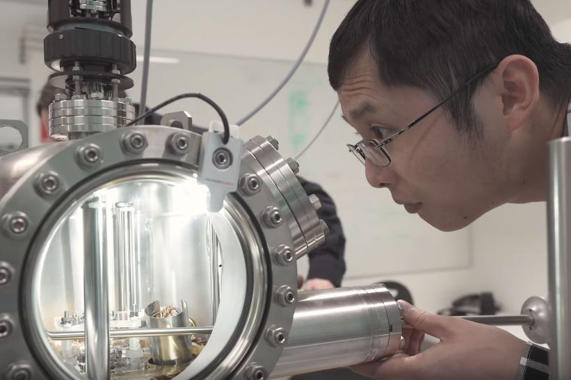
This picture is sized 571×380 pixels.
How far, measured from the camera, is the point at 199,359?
0.43m

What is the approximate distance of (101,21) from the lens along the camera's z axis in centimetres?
45

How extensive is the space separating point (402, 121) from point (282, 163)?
0.34 meters

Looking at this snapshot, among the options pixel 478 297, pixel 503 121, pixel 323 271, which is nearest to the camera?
pixel 503 121

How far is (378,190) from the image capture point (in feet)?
9.75

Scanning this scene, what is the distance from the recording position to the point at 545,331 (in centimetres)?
59

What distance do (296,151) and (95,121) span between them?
2.21 m

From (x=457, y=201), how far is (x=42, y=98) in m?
1.69

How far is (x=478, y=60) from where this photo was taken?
2.36 ft

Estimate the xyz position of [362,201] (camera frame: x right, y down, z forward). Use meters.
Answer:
(0.45, 0.07, 2.94)

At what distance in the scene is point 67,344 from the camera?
19.2 inches

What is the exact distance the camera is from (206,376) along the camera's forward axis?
1.32 feet

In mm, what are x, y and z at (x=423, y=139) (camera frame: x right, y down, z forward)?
(210, -76, 755)

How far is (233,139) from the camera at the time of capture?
0.40 m

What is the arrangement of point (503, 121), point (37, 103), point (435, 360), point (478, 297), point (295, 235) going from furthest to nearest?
point (478, 297) > point (37, 103) > point (503, 121) > point (435, 360) > point (295, 235)

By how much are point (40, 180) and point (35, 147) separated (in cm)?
10

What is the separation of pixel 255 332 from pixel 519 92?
555 millimetres

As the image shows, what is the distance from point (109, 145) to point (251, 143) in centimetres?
16

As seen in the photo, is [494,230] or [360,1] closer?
[360,1]

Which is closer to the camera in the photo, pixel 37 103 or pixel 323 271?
pixel 323 271

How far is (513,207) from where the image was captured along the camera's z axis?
3.10 metres

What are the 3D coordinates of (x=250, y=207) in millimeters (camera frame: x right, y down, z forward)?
(-28, 14, 400)

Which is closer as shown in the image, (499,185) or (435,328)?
(435,328)
